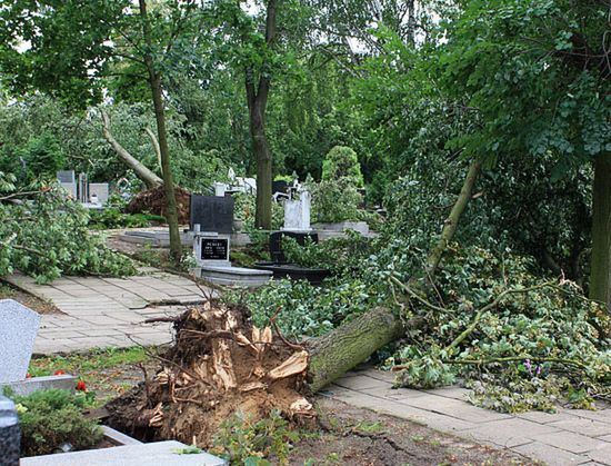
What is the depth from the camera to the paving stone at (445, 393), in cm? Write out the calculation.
Edges: (425, 390), (468, 399)
True size across the line of sight: about 34.9 cm
Size in the image = sqrt((468 - 425)^2 + (399 - 390)^2) = 44 px
Focal length: about 760 px
Distance = focal length * true size / size in the image = 760 * 34.9 / 44 = 602.8 cm
